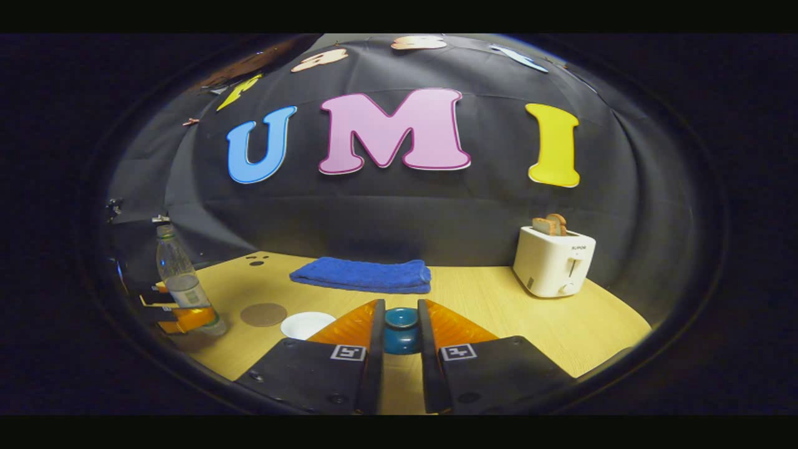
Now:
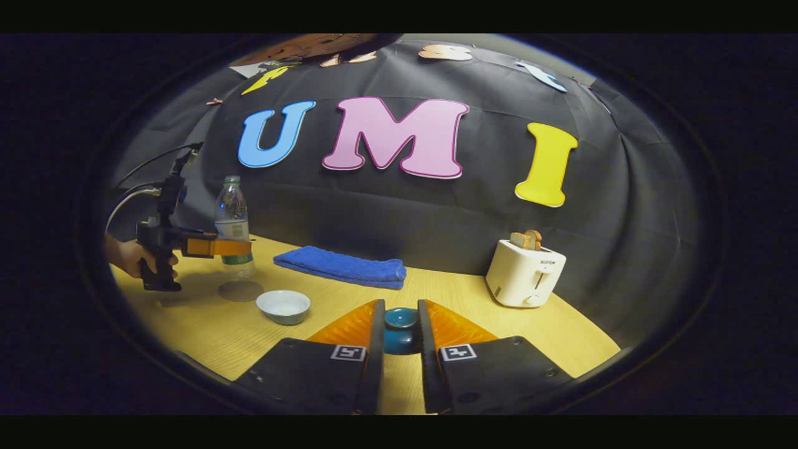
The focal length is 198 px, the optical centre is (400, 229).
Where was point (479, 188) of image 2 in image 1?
[491, 176]
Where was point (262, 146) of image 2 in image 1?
[251, 159]
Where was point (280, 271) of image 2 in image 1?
[299, 288]
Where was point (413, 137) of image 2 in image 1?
[410, 130]
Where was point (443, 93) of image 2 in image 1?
[429, 81]
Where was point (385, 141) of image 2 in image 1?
[382, 138]
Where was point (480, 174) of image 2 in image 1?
[489, 161]
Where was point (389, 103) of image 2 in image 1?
[376, 98]
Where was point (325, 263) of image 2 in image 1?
[342, 276]
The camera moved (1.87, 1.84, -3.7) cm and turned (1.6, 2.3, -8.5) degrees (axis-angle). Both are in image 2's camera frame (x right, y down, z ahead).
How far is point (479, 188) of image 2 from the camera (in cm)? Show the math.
Same point in image 1: (491, 176)
Lens distortion: too large to triangulate
Depth by eye ~ 50.2 cm
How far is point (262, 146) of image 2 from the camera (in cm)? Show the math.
Same point in image 1: (251, 159)
Lens distortion: too large to triangulate
Depth by eye ~ 54.7 cm
